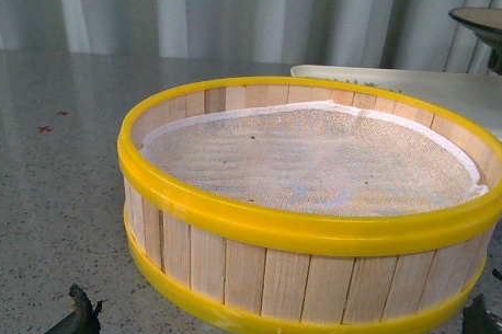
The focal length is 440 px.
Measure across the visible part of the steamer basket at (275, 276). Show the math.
Real span: about 17.4 cm
Edges: (125, 190), (490, 236)
Span in the image = sqrt((490 - 125)^2 + (236 - 190)^2) = 368 px
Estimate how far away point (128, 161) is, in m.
0.211
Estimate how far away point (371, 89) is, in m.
0.335
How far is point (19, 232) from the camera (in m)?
0.263
